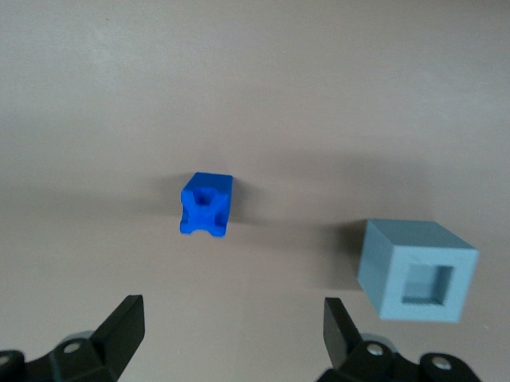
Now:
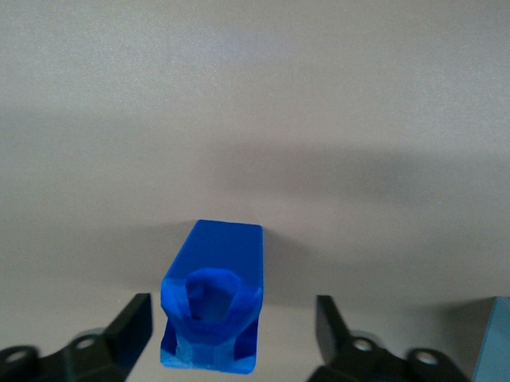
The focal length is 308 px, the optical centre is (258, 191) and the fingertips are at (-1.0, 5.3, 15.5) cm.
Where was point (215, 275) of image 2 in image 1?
[206, 191]
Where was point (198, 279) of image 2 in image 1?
[197, 192]
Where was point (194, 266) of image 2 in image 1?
[195, 186]
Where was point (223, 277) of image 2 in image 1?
[210, 191]
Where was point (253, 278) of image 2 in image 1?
[225, 191]
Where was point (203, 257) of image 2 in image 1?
[200, 184]
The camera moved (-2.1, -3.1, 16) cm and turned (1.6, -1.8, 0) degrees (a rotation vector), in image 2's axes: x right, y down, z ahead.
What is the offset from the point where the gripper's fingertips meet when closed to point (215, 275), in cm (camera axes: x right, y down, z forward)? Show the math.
Same point in image 1: (206, 191)
Lens distortion: small
Corrected for the turn = (206, 191) rotated by (-1.6, 1.8, 0) degrees = (216, 200)
Parallax in y = 200 - 275 = -75 px
Pixels from centre = 200 - 191 = 9 px
Depth = (focal length × move down - pixels from centre × move ahead) / parallax = (308 × (-3.1) - 9 × 16) / (-75) = (-954.8 - 144) / (-75) = -1098.8 / (-75) = 14.7 cm
Right of the camera = (x - centre x) × depth / focal length = (215 - 258) × 14.7 / 308 = -2.1 cm
Down from the camera = (y - centre y) × depth / focal length = (275 - 191) × 14.7 / 308 = 4.0 cm
Offset = (right, down, depth) - fingertips = (-2.1, 4.0, 14.7) - (-1.0, 5.3, 15.5) = (-1.1, -1.3, -0.8) cm
Between the fingers? maybe
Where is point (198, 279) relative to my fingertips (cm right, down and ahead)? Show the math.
Same point in image 1: (197, 192)
Lens distortion: small
Corrected for the turn = (197, 192) rotated by (-1.6, 1.8, 0) degrees = (207, 201)
Parallax in y = 201 - 279 = -78 px
Pixels from centre = 201 - 191 = 10 px
Depth = (focal length × move down - pixels from centre × move ahead) / parallax = (308 × (-3.1) - 10 × 16) / (-78) = (-954.8 - 160) / (-78) = -1114.8 / (-78) = 14.3 cm
Right of the camera = (x - centre x) × depth / focal length = (198 - 258) × 14.3 / 308 = -2.8 cm
Down from the camera = (y - centre y) × depth / focal length = (279 - 191) × 14.3 / 308 = 4.1 cm
Offset = (right, down, depth) - fingertips = (-2.8, 4.1, 14.3) - (-1.0, 5.3, 15.5) = (-1.8, -1.2, -1.2) cm
Between the fingers? maybe
